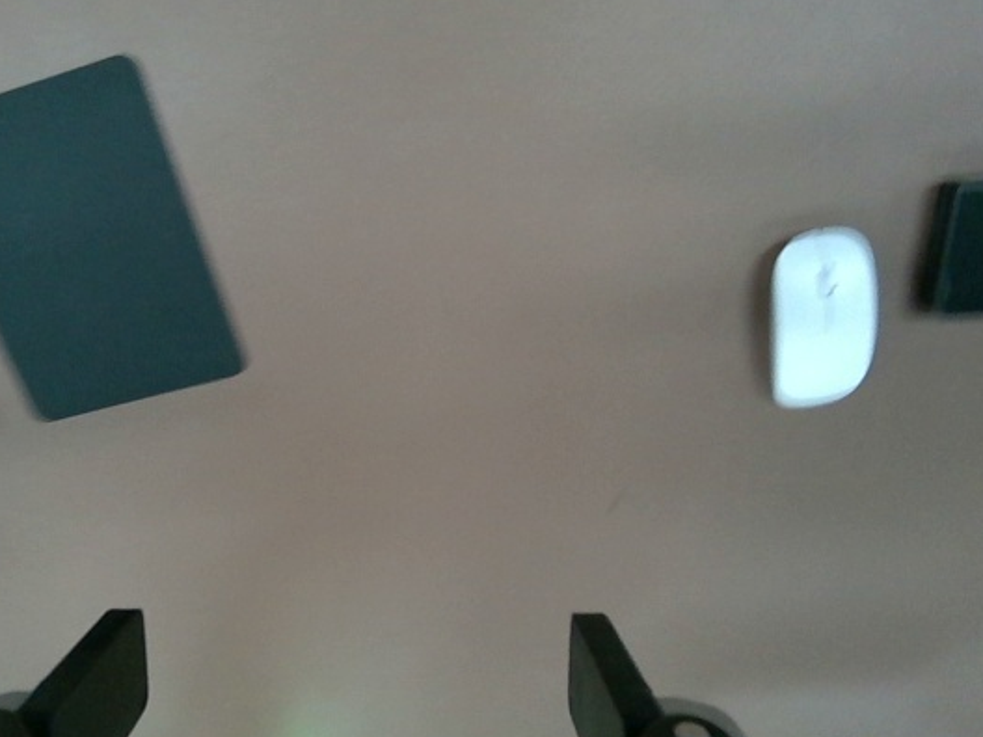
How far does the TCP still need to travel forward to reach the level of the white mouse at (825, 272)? 27.3 cm
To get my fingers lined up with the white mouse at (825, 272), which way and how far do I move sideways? Right 26.2 cm
